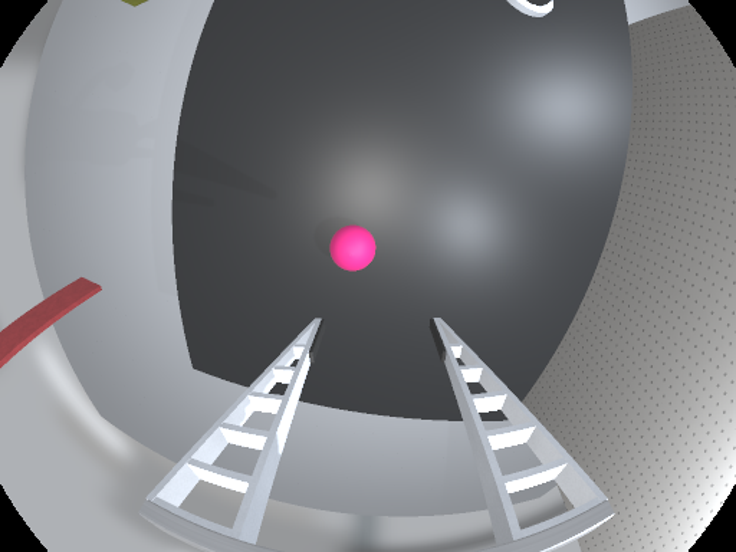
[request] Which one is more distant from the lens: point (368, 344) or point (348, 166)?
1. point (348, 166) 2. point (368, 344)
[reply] 2
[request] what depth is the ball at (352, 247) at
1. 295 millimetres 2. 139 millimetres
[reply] 1
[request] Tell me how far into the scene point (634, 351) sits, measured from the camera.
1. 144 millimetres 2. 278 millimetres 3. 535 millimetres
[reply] 2
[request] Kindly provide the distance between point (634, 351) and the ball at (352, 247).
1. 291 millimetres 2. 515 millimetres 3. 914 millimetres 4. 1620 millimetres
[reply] 2
